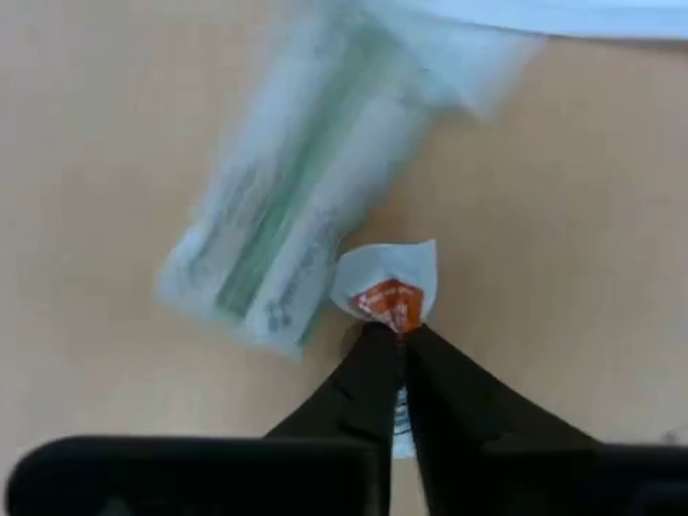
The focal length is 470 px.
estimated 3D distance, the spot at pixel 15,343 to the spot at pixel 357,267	2.8 in
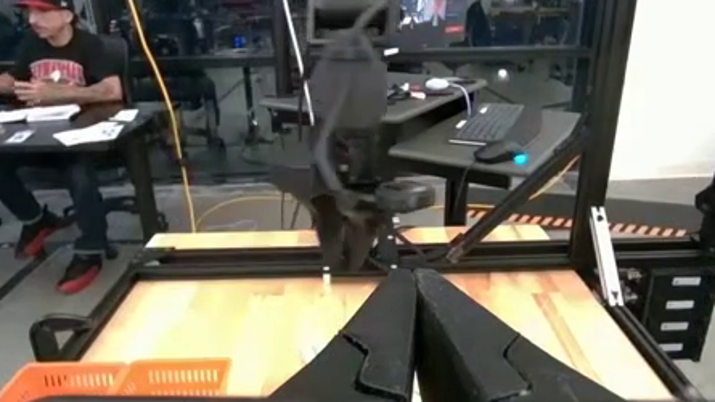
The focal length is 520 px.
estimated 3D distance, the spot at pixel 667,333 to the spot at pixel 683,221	10.3 in
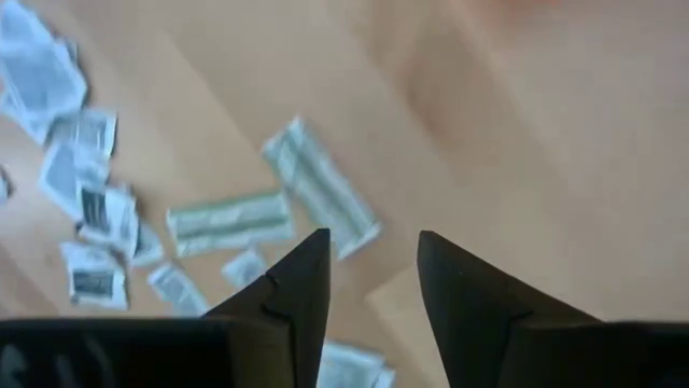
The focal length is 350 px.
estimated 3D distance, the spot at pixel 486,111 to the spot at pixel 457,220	2.5 in
